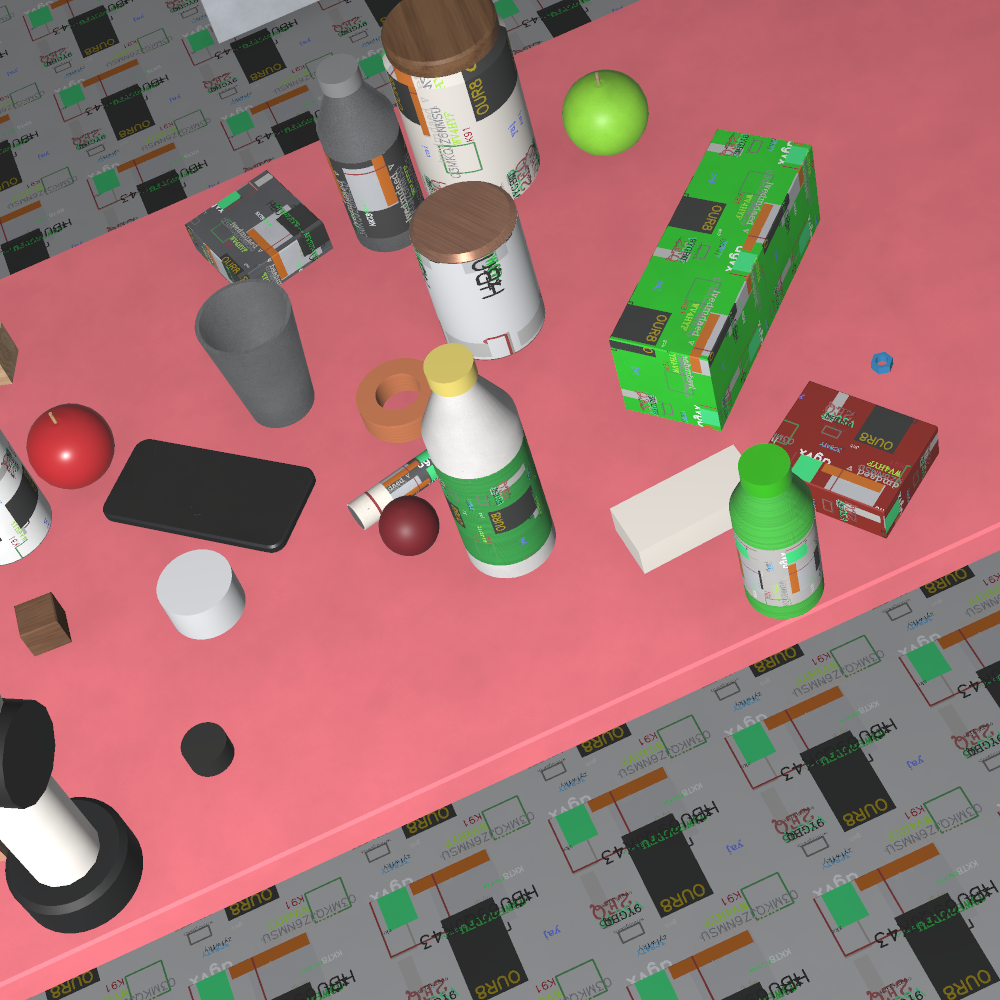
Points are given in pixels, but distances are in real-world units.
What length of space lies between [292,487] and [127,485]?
0.401 feet

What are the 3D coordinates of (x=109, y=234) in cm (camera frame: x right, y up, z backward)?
(-30.3, 20.6, -157.1)

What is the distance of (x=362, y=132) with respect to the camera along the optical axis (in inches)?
55.40

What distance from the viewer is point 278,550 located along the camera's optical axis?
1355 mm

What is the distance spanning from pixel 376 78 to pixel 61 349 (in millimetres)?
1282

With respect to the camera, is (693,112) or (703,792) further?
(703,792)

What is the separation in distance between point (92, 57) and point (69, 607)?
65.36 inches

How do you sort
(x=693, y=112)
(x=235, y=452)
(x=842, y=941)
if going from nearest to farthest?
(x=235, y=452), (x=693, y=112), (x=842, y=941)

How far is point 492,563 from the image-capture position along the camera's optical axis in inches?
50.96

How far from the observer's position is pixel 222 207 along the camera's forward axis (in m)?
1.520

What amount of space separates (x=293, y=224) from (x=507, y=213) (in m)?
0.220

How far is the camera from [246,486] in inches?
54.51

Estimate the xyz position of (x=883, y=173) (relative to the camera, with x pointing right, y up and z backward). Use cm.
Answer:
(27.4, 23.3, -144.3)

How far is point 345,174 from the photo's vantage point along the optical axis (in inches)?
56.58

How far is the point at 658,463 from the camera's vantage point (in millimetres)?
1335

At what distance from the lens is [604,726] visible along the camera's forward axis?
125.2 cm

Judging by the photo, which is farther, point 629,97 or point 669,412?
point 629,97
